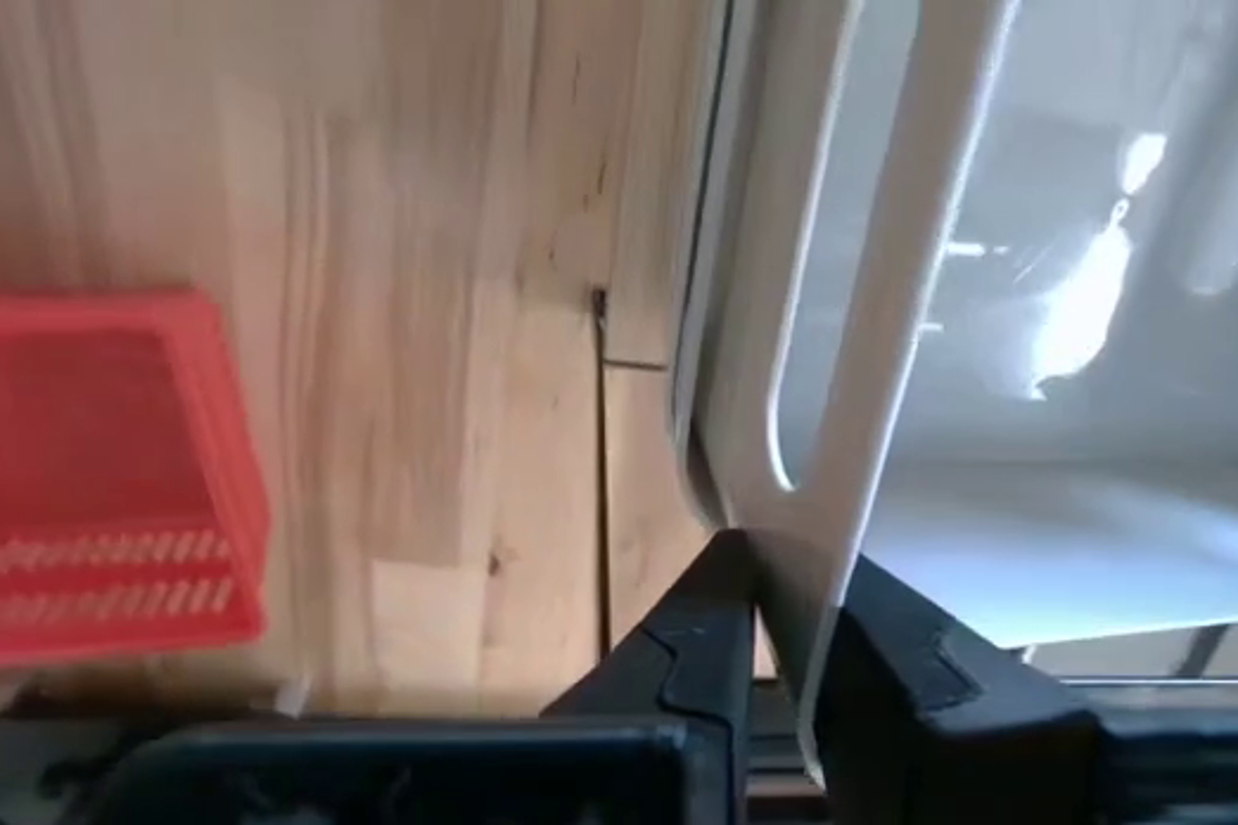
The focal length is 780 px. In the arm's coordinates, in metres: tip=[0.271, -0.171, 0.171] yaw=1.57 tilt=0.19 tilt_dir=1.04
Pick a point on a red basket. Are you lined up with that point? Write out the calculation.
Red basket: at (98, 487)
Where the gripper would land: (650, 257)
Offset right in the image ~ -0.200 m
Offset up in the image ~ -0.074 m
Image right, in the arm's axes = (cos(yaw), sin(yaw)) = (cos(1.57), sin(1.57)) = (0.001, 1.000)
Image up, in the arm's axes = (-sin(yaw), cos(yaw)) = (-1.000, 0.001)
Move = offset right * image right + offset up * image up = -0.200 * (0.001, 1.000) + (-0.074) * (-1.000, 0.001) = (0.074, -0.200) m
New position = tip + move = (0.271, -0.171) + (0.074, -0.200) = (0.345, -0.371) m
Length of the move = sqrt(0.074**2 + (-0.200)**2) = 0.213 m
Lined up (within 0.02 m)? 0.213 >= 0.02, so no
